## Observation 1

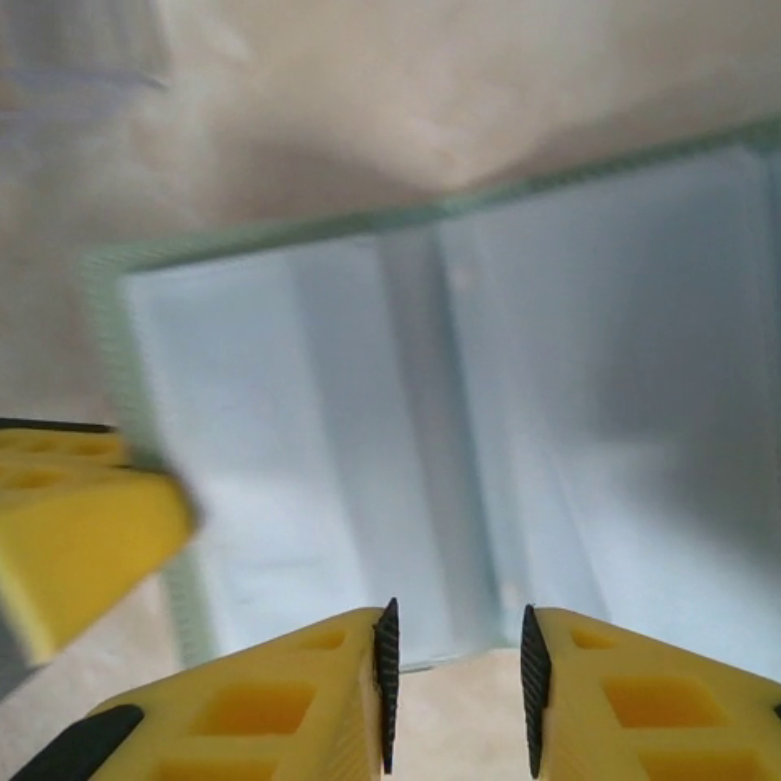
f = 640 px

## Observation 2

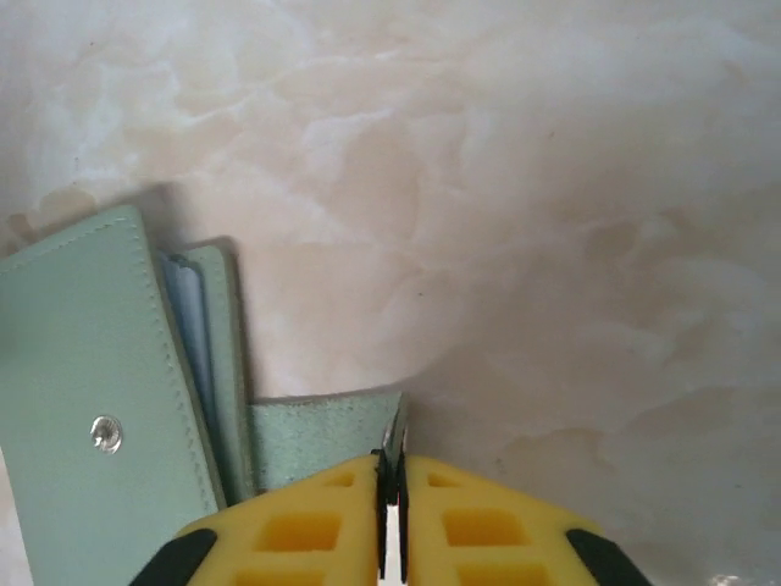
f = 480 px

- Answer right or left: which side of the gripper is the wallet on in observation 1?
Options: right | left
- right
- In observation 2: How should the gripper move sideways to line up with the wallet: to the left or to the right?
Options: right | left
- left
